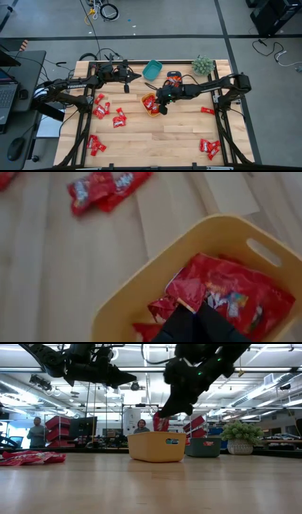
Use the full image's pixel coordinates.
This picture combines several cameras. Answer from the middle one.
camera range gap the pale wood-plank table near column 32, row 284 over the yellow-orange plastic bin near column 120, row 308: 9cm
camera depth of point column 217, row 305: 18cm
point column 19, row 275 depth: 30cm
